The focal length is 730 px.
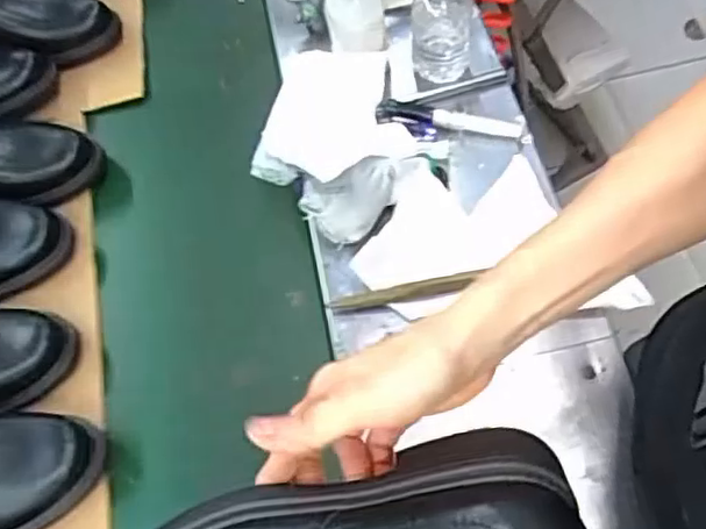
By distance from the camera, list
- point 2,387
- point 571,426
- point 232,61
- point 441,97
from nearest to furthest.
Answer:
point 571,426
point 2,387
point 441,97
point 232,61

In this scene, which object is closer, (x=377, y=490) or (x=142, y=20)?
(x=377, y=490)

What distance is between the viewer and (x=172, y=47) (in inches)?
33.94

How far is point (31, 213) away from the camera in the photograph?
2.397ft

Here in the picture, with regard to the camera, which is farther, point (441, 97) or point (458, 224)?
point (441, 97)

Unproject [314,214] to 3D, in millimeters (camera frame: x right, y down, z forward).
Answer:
(-32, -48, 665)

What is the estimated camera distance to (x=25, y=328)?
0.68 meters

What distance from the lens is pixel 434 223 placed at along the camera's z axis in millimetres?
663

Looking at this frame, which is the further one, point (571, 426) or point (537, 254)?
point (571, 426)

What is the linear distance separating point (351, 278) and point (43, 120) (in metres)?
0.42

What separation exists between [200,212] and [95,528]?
0.32 meters

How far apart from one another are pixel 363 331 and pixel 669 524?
297 millimetres

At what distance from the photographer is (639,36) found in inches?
81.08

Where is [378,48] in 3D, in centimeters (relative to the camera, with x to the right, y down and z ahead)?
(2.7, -21.6, 70.6)

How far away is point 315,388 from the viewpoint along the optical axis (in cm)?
37.4

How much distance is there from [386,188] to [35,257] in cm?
34.5

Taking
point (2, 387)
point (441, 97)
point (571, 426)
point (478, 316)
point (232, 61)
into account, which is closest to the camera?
point (478, 316)

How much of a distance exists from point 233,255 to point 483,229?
272mm

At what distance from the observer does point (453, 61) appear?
73.4 centimetres

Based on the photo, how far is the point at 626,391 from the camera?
0.58 metres

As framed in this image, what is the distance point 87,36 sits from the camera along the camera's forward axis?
85.3 centimetres

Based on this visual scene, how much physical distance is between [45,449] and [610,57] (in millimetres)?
1075

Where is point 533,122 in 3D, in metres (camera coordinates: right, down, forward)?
(0.367, -0.289, 1.430)
